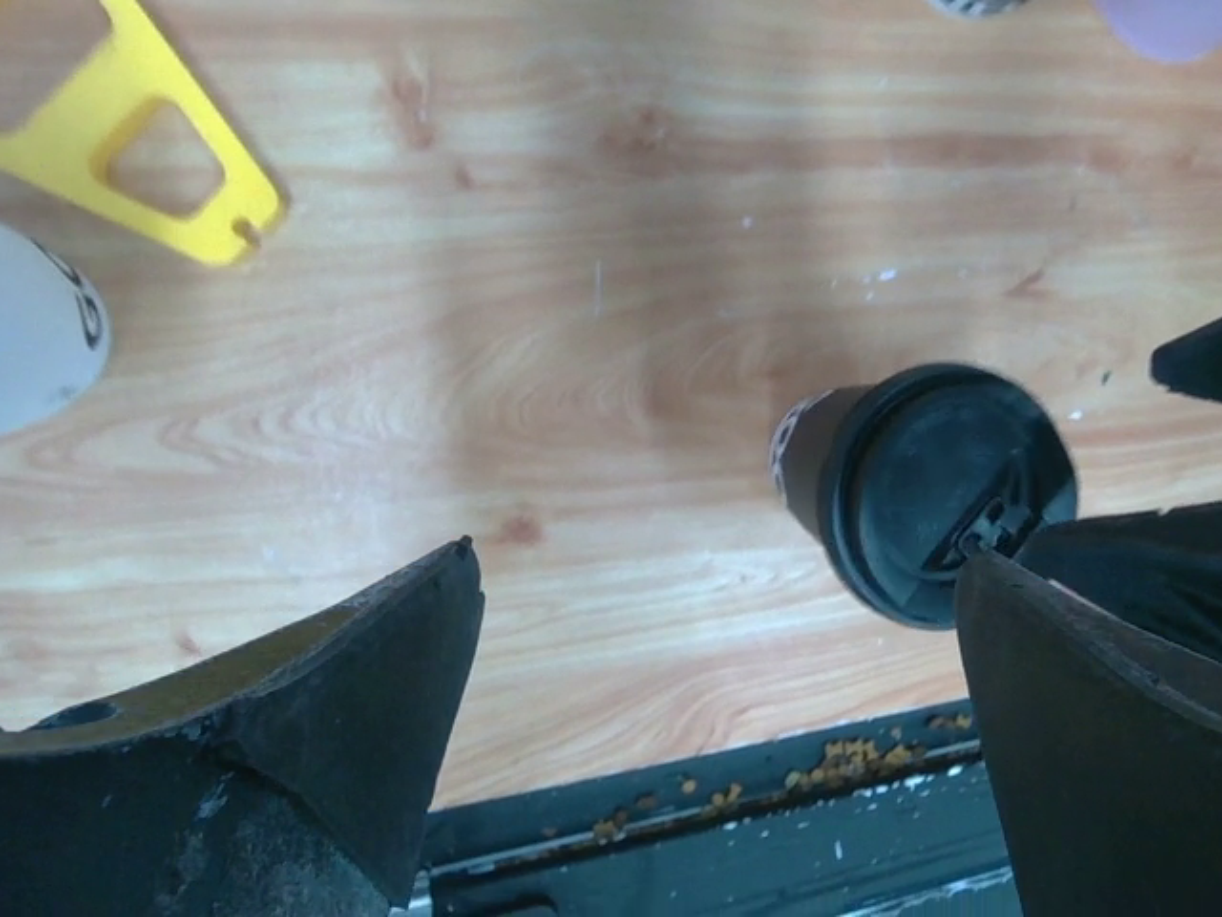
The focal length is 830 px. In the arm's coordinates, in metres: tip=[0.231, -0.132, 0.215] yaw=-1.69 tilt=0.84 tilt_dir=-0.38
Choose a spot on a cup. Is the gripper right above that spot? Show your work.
Cup: pixel (921, 459)
Spot straight below the gripper: (582, 465)
Error right in the image ≈ 0.093 m
Error up in the image ≈ 0.010 m
Image right, in the arm's axes = (cos(yaw), sin(yaw)) = (cos(-1.69), sin(-1.69)) = (-0.119, -0.993)
Image up, in the arm's axes = (-sin(yaw), cos(yaw)) = (0.993, -0.119)
Move = error right × image right + error up × image up = 0.093 × (-0.119, -0.993) + 0.010 × (0.993, -0.119) = (-0.001, -0.094) m
Target = tip + move = (0.231, -0.132) + (-0.001, -0.094) = (0.230, -0.226) m
Length of the move = √((-0.001)² + (-0.094)²) = 0.094 m
Lined up (within 0.02 m)? 0.094 ≥ 0.02, so no
